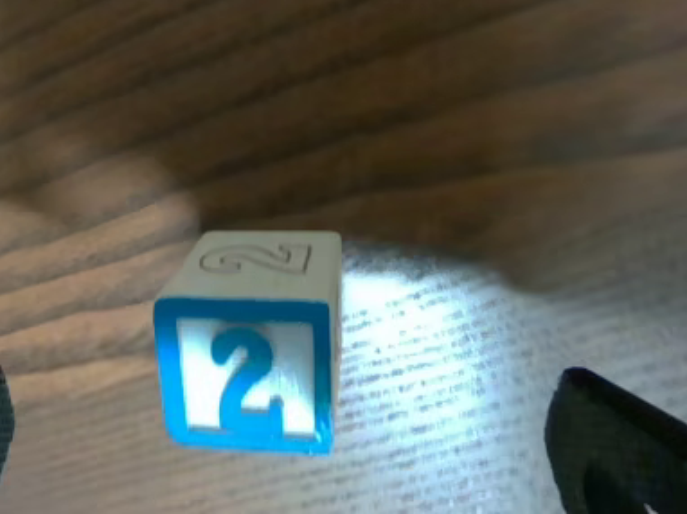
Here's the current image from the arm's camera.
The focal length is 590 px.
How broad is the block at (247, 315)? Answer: 0.030 m.
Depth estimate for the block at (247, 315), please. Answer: 0.093 m.
